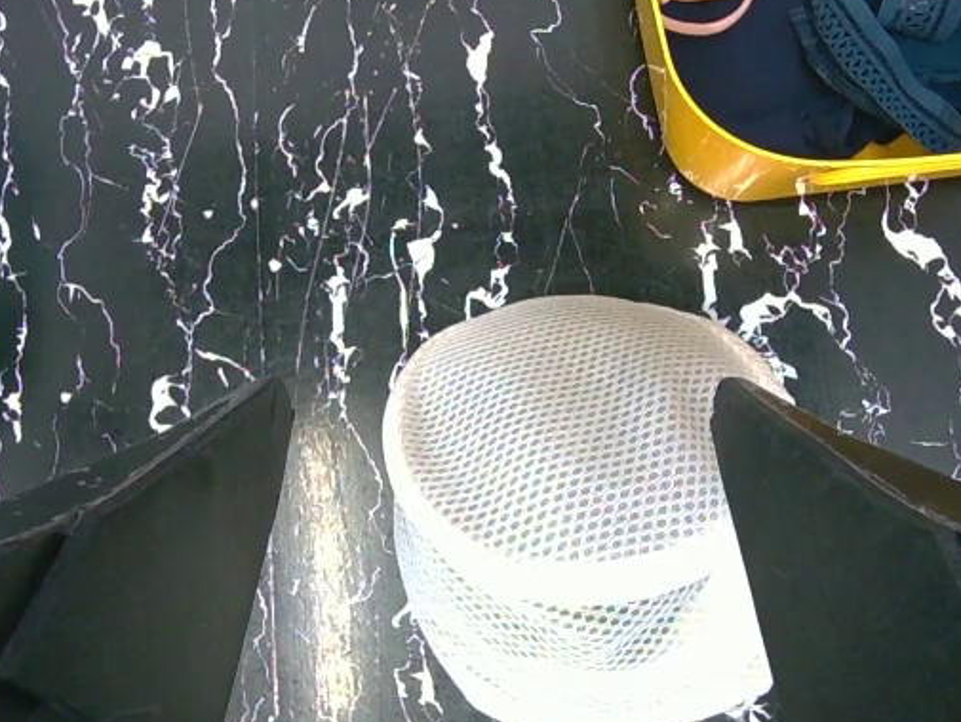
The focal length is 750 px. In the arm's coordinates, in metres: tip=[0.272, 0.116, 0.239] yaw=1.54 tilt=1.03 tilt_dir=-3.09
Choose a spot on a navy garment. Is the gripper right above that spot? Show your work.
Navy garment: at (878, 16)
Going straight down, the gripper lands at: (551, 405)
Gap right in the image ≈ 0.143 m
Gap up in the image ≈ 0.167 m
Image right, in the arm's axes = (cos(yaw), sin(yaw)) = (cos(1.54), sin(1.54)) = (0.031, 1.000)
Image up, in the arm's axes = (-sin(yaw), cos(yaw)) = (-1.000, 0.031)
Move = gap right · image right + gap up · image up = 0.143 · (0.031, 1.000) + 0.167 · (-1.000, 0.031) = (-0.163, 0.148) m
Target = tip + move = (0.272, 0.116) + (-0.163, 0.148) = (0.109, 0.264) m
Distance to move = √((-0.163)² + 0.148²) = 0.220 m
Lined up (within 0.02 m)? 0.220 ≥ 0.02, so no
